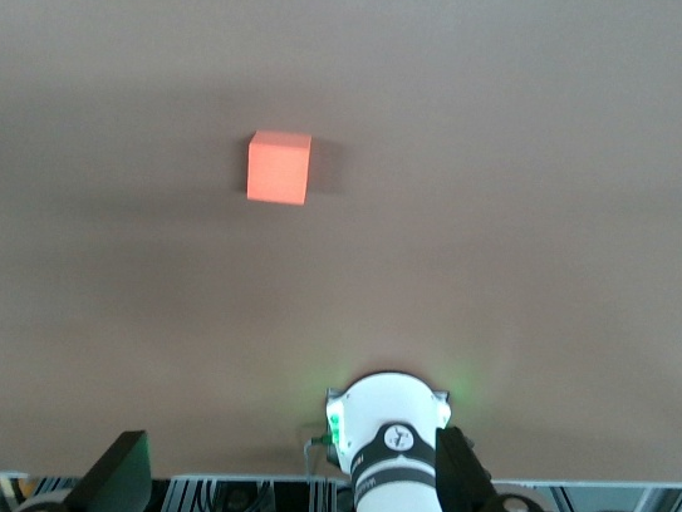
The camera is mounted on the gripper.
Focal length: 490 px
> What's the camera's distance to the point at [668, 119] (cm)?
54.0 cm
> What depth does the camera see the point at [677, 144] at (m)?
0.553 m
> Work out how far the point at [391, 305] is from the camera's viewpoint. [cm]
65.5 cm
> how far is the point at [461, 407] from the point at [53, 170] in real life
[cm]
64.8 cm
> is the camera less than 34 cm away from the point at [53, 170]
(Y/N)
N
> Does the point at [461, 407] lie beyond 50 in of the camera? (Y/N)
N
